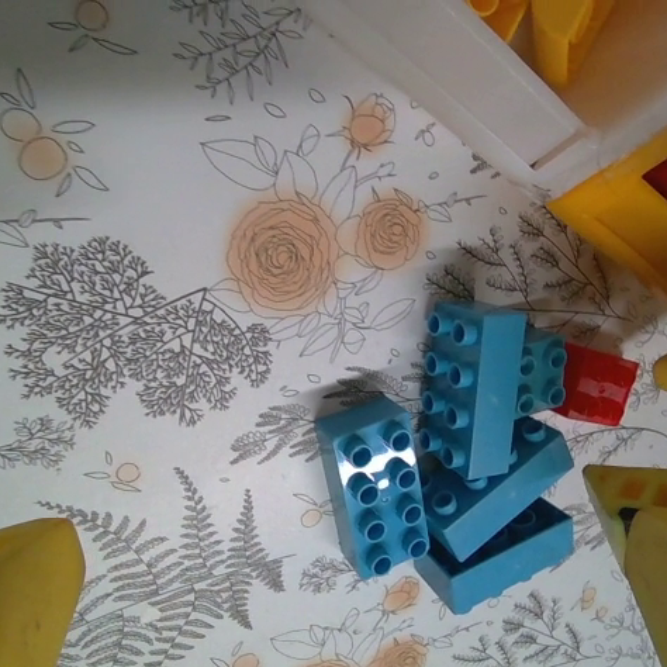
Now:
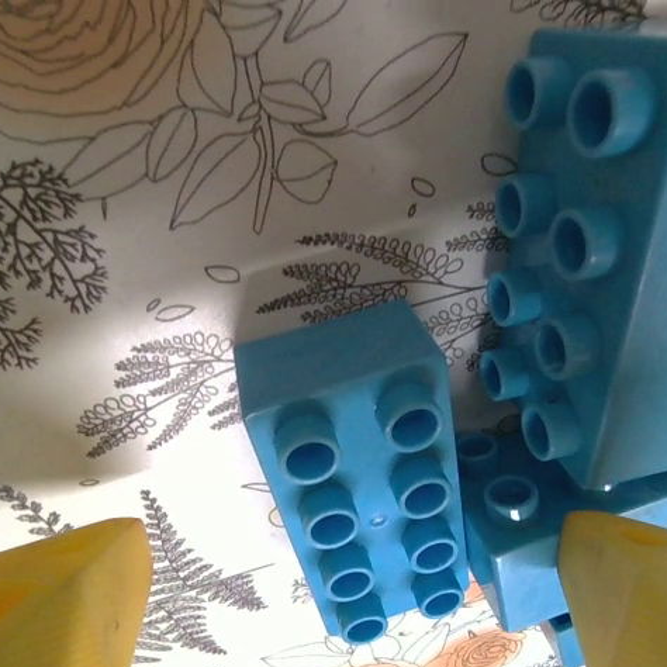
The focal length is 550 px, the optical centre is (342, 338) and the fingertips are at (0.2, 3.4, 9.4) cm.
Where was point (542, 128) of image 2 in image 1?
[441, 336]
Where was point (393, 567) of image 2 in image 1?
[392, 528]
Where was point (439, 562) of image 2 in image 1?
[416, 518]
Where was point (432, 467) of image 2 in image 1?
[409, 464]
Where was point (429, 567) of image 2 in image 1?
[411, 522]
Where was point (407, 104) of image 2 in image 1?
[392, 320]
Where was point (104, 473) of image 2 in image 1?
[233, 475]
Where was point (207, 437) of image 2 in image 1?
[285, 460]
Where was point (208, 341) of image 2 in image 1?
[300, 409]
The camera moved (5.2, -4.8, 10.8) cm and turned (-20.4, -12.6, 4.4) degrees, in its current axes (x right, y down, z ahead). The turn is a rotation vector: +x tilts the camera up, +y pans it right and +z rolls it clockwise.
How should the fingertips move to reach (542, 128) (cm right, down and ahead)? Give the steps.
Match in image 1: (441, 336)
Lens distortion: small, but the shift is too small to rely on once the turn is undone
Depth ≈ 7.7 cm
Right of the camera = (x - centre x) × depth / focal length = (542 - 342) × 7.7 / 550 = 2.8 cm
Down from the camera = (y - centre y) × depth / focal length = (128 - 338) × 7.7 / 550 = -2.9 cm
From the fingertips = (right, down, depth) - fingertips = (2.8, -2.9, 7.7) - (0.2, 3.4, 9.4) = (2.6, -6.3, -1.7) cm
Between the fingers? no
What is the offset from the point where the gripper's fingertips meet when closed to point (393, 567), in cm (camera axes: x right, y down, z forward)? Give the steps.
Match in image 1: (392, 528)
Lens distortion: small
With the camera's turn undone = (392, 528) rotated by (20.4, 12.6, -4.4) degrees = (520, 319)
Disparity in y = 319 - 567 = -248 px
Pixels from centre = 319 - 338 = -19 px
Depth = (focal length × move down - pixels from centre × move ahead) / disparity = (550 × (-4.8) - (-19) × 10.8) / (-248) = (-2640 - (-205.2)) / (-248) = -2434.8 / (-248) = 9.8 cm
Right of the camera = (x - centre x) × depth / focal length = (393 - 342) × 9.8 / 550 = 0.9 cm
Down from the camera = (y - centre y) × depth / focal length = (567 - 338) × 9.8 / 550 = 4.1 cm
From the fingertips = (right, down, depth) - fingertips = (0.9, 4.1, 9.8) - (0.2, 3.4, 9.4) = (0.7, 0.7, 0.4) cm
Between the fingers? yes
